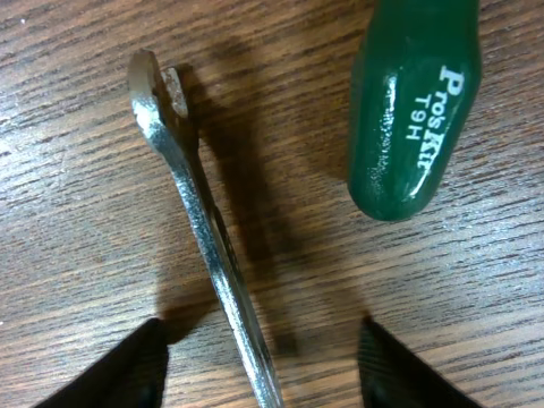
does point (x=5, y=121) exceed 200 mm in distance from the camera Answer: No
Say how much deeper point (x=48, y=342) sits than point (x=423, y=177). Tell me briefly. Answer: Point (x=48, y=342) sits 37 mm further back.
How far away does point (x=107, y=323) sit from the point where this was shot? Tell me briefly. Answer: The camera is 97 mm from point (x=107, y=323).
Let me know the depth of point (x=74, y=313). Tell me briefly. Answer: About 96 mm.
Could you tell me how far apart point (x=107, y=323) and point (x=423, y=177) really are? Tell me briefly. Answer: About 86 mm.
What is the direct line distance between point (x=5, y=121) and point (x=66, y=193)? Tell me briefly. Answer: Approximately 20 mm.
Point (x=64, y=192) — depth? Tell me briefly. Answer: Looks like 84 mm.
